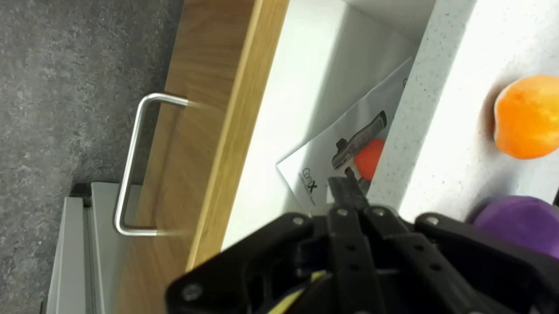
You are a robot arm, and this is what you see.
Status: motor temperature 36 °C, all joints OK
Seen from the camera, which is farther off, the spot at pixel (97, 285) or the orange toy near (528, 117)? the spot at pixel (97, 285)
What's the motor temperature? The motor temperature is 36 °C.
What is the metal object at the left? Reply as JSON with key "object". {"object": "handle"}
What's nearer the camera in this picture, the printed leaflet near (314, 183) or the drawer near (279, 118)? the drawer
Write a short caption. A gripper reaches toward an open drawer.
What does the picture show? A black robotic gripper is over an open white-lined wooden drawer, beside a speckled countertop with colourful objects on it.
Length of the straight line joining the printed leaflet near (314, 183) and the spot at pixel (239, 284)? 11.1 inches
